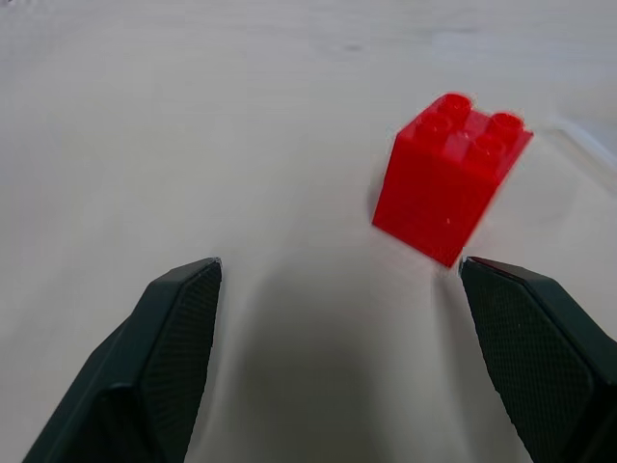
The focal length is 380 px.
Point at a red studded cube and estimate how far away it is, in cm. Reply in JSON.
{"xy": [453, 156], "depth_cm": 9.4}
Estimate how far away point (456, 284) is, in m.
0.111
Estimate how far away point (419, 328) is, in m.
0.102
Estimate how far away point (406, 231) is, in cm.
11.4
